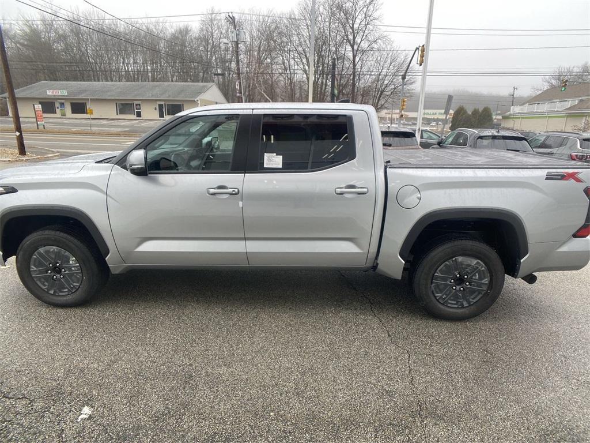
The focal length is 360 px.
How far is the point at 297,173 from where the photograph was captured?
312 centimetres

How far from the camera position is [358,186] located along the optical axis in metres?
3.05

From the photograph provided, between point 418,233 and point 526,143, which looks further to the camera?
point 526,143

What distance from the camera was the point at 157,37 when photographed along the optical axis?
190 feet

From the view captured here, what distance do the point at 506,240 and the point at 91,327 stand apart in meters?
3.74

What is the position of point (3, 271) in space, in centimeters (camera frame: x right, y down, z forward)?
(-349, 60, 437)

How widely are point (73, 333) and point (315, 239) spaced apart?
2.23m

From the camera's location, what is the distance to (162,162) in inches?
124

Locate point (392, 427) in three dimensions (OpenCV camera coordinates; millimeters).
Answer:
(582, 1236, 2189)

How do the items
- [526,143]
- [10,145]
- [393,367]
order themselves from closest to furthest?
[393,367] → [526,143] → [10,145]

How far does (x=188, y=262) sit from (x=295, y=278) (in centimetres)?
142

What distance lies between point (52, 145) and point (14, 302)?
75.4 feet

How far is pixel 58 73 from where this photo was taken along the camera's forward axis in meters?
63.3

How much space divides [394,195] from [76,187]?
2743 mm

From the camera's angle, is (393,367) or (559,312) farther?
(559,312)

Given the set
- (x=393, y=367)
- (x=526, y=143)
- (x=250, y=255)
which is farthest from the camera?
(x=526, y=143)

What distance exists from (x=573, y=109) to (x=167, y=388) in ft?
186

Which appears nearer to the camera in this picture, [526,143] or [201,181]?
[201,181]

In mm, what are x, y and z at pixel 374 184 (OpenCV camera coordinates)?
(662, -310, 3049)

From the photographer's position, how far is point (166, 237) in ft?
10.7

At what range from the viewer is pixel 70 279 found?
3.42m

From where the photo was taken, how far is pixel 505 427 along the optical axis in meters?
2.20

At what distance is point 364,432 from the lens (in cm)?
215
